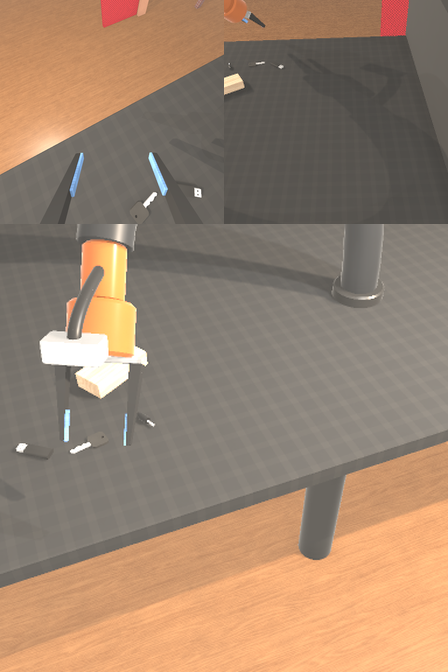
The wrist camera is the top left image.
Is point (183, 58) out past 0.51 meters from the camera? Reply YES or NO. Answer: YES
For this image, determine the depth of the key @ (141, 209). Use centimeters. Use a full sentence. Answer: In this image, the depth of the key @ (141, 209) is roughly 18.1 centimeters.
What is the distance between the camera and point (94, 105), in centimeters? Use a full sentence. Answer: From the viewpoint of this photo, point (94, 105) is 106.7 centimeters away.
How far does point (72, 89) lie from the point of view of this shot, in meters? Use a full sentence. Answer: The distance between the lens and point (72, 89) is 1.115 meters.
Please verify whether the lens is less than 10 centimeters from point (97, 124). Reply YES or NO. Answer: NO
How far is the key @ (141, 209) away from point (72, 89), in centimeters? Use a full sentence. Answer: Measured in 3D, the distance from the key @ (141, 209) to point (72, 89) is 109.8 centimeters.
